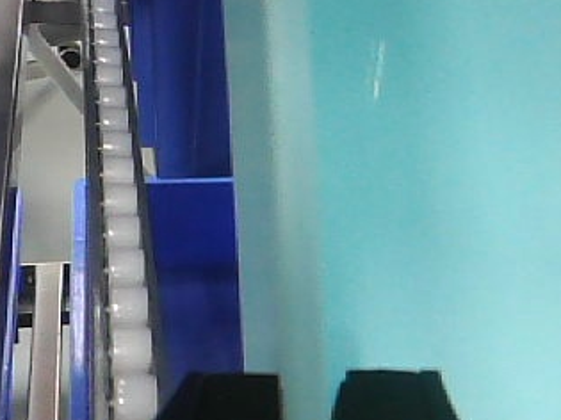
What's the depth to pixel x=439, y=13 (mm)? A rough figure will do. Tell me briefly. Looking through the camera, pixel x=439, y=13 is about 212 millimeters away.
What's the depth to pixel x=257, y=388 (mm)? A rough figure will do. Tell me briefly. Looking through the camera, pixel x=257, y=388 is about 108 millimeters away.
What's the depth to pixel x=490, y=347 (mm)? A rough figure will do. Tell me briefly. Looking through the camera, pixel x=490, y=347 is about 197 millimeters away.
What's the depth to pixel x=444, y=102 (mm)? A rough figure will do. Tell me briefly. Looking through the camera, pixel x=444, y=102 is about 210 millimeters away.
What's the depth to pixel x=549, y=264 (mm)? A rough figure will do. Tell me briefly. Looking through the camera, pixel x=549, y=264 is about 203 millimeters away.
